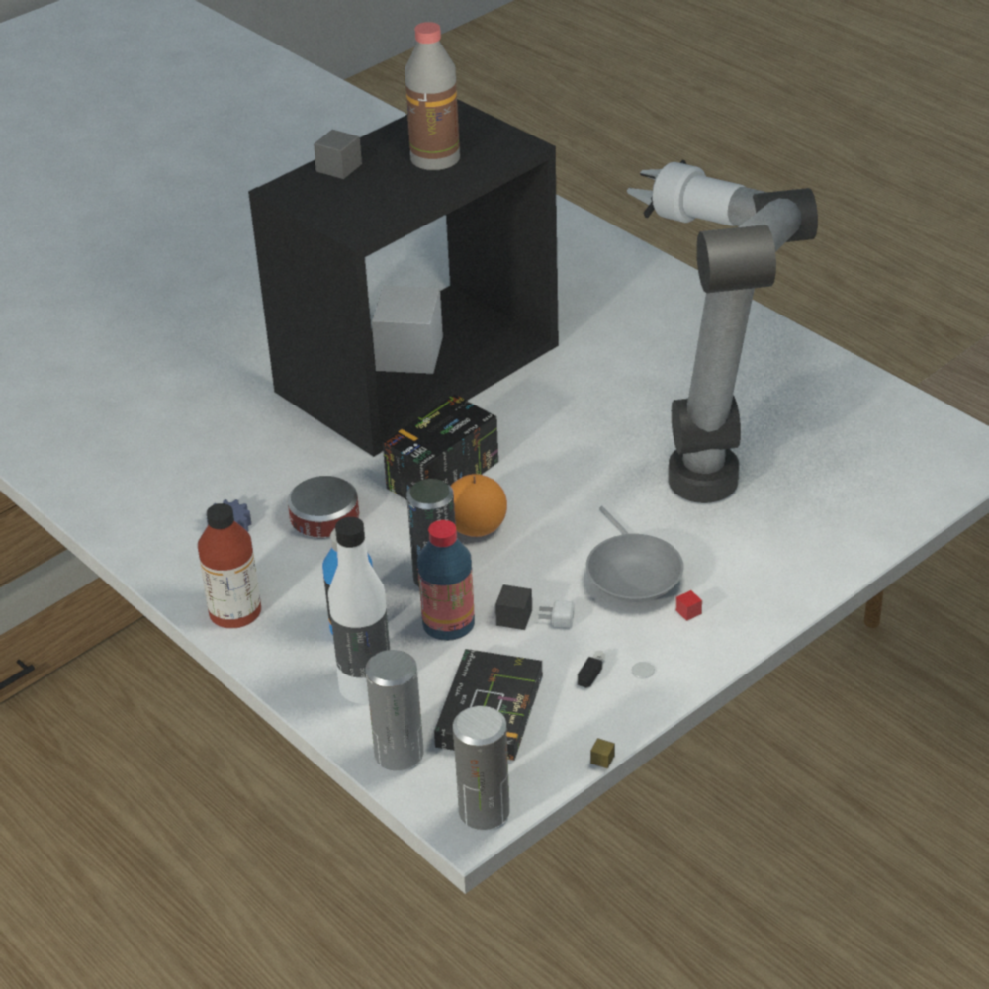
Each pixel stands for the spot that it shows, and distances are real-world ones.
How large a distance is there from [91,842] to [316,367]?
1067 millimetres

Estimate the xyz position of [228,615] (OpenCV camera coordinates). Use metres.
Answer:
(-0.302, 0.138, 2.278)

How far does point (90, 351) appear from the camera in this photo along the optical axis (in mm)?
2724

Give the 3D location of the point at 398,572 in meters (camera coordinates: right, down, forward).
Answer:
(-0.114, 0.091, 2.356)

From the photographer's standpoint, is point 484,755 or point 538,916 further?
point 538,916

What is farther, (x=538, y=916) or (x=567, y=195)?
(x=567, y=195)

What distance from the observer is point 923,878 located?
3.082 metres

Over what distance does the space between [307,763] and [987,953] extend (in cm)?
112.2

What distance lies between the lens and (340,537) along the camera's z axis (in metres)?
2.061

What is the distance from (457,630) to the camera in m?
2.256

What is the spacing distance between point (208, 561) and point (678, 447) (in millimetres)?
582

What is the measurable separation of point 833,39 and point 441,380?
9.689 ft

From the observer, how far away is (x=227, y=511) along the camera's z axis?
2.219 metres

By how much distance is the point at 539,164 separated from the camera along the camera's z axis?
8.193 ft

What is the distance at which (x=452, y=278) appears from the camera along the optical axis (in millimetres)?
2782

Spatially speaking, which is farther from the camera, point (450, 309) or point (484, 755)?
point (450, 309)

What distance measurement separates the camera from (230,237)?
2.935 meters

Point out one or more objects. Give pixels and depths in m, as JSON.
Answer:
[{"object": "can", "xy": [395, 709], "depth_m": 2.049}, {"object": "bowl", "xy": [634, 567], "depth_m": 2.343}]
